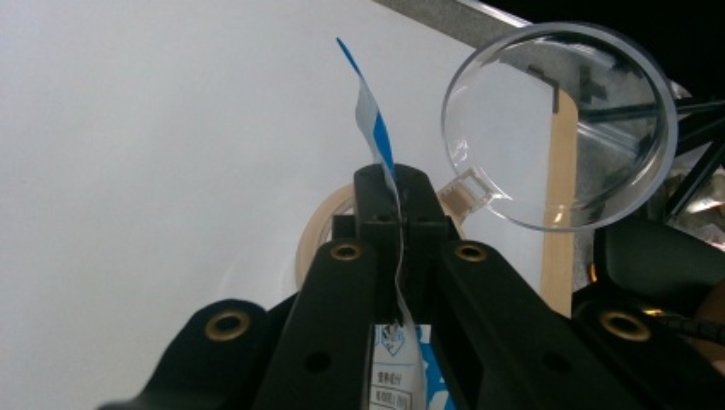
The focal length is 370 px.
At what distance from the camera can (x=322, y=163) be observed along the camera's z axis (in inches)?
10.81

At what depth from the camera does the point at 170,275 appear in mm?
220

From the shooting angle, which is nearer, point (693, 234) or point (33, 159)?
point (33, 159)

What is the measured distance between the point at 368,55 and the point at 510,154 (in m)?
0.152

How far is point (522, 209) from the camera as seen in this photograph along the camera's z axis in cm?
15.8

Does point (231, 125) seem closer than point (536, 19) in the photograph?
Yes

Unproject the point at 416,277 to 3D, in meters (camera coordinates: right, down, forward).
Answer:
(0.013, 0.018, 0.092)

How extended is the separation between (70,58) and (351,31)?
211 mm

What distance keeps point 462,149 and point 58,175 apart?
236mm

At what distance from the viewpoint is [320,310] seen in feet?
0.205

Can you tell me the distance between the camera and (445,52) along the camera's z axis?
34.9 centimetres

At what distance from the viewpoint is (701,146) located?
4.029 feet

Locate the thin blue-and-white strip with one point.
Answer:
(377, 140)

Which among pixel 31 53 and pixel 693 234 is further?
pixel 693 234

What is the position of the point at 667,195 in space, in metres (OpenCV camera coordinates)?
(1.059, -0.034, 1.277)

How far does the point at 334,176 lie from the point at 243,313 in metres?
0.214

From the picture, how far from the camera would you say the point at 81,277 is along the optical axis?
0.681 feet

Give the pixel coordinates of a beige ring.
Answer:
(320, 231)

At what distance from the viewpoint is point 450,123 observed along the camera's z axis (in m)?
0.155
